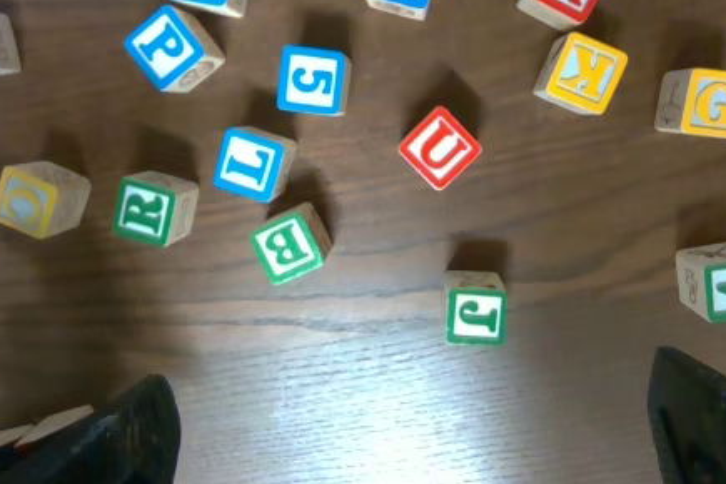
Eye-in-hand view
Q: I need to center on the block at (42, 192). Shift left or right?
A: left
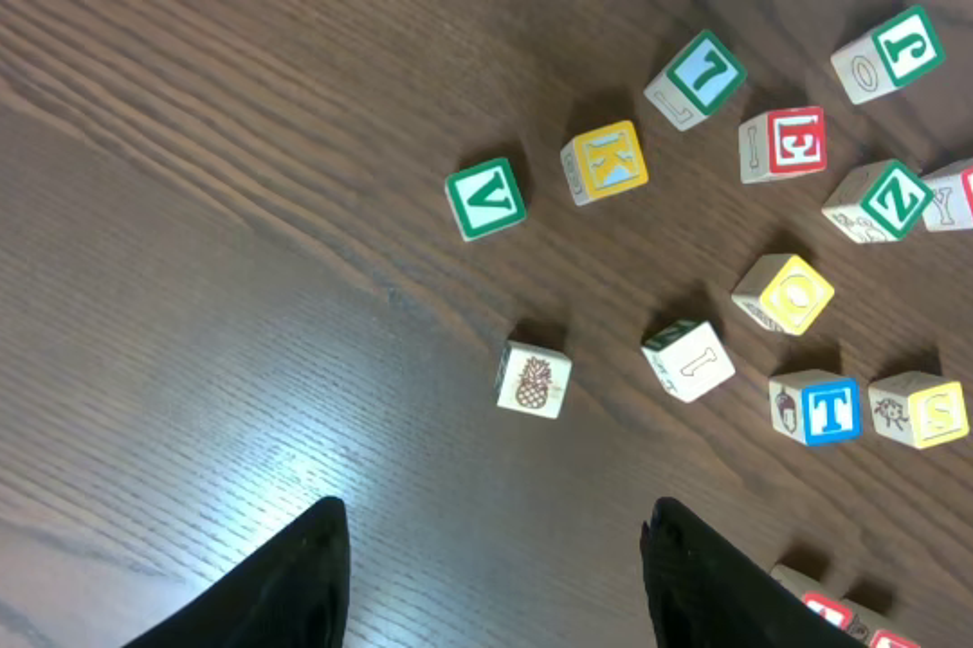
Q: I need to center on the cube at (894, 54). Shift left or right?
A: right
